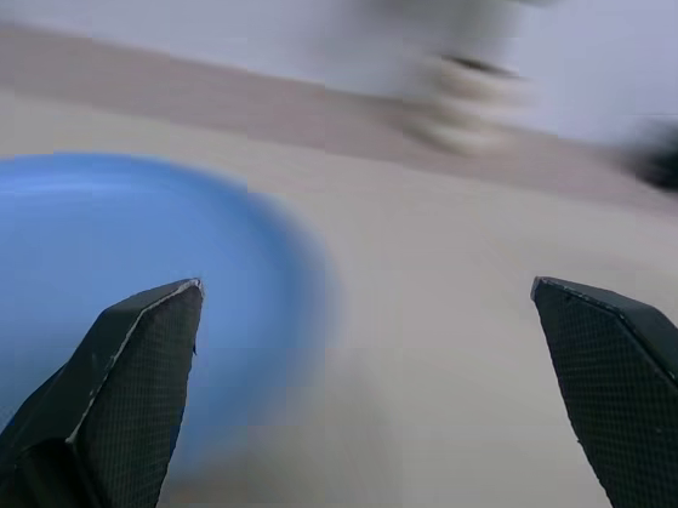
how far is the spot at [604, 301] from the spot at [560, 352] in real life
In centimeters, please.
1.7 cm.
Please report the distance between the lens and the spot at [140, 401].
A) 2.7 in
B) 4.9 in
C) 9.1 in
A) 2.7 in
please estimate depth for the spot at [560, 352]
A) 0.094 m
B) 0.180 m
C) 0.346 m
A) 0.094 m
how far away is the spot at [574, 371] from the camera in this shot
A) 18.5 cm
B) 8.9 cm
B) 8.9 cm
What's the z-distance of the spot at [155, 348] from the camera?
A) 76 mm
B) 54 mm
A) 76 mm
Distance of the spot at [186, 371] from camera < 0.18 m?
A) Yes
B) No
A) Yes
